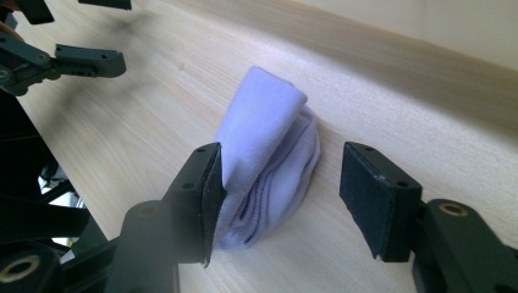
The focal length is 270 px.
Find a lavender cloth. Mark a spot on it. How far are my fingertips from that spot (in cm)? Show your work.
Where the fingertips would meet: at (279, 166), depth ≈ 11.2 cm
Lavender cloth: at (266, 136), depth ≈ 11.4 cm
Forward = object depth - fingertip depth = 11.4 - 11.2 = 0.2 cm
Right of the fingertips ≈ -0.5 cm
Down from the fingertips ≈ -1.3 cm
Straight-line distance = √(forward² + right² + down²) = √(0.2² + (-0.5)² + (-1.3)²) = 1.4 cm
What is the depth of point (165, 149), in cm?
19.4
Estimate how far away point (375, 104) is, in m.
0.126
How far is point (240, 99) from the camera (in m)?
0.120
